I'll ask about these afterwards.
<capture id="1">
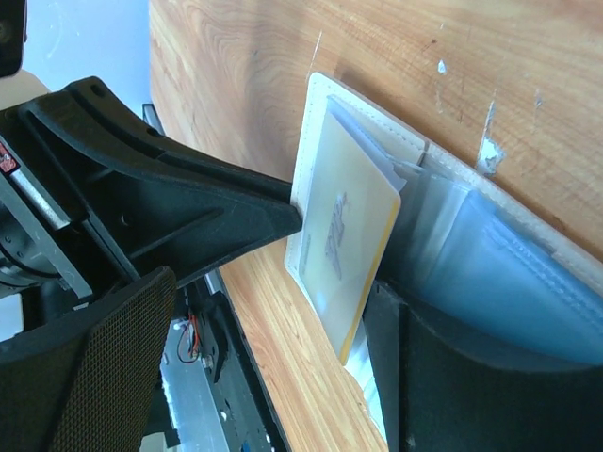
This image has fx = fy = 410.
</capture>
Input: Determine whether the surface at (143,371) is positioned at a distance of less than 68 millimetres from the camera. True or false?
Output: False
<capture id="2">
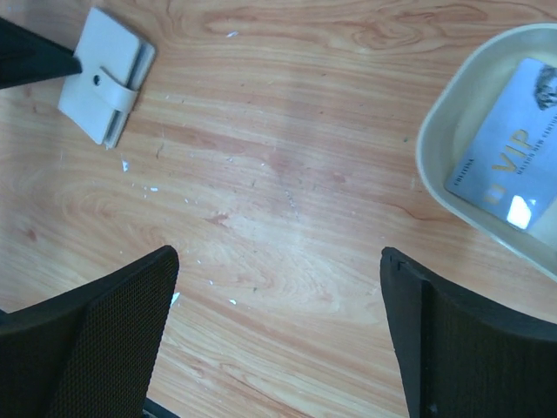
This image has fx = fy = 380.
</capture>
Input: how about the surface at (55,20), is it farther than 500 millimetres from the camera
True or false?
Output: False
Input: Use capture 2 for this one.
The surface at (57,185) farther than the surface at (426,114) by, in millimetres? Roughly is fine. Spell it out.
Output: One hundred seventy-one millimetres
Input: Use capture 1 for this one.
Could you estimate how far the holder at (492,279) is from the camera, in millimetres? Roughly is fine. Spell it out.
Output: One hundred three millimetres
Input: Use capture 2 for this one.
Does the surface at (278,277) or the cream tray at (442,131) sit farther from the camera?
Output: The surface at (278,277)
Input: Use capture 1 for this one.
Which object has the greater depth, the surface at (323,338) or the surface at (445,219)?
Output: The surface at (323,338)
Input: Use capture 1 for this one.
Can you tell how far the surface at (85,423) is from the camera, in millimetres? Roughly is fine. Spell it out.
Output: Seventy-nine millimetres
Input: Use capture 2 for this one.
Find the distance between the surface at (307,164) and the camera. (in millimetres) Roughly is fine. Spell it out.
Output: Two hundred seventy-nine millimetres
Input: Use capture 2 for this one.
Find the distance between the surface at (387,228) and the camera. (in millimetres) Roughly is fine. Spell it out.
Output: Two hundred fifty-seven millimetres
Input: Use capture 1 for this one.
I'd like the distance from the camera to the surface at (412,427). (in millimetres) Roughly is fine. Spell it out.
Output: Ninety-two millimetres
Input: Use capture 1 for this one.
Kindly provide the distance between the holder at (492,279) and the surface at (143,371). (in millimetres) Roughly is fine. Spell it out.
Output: Ninety-seven millimetres
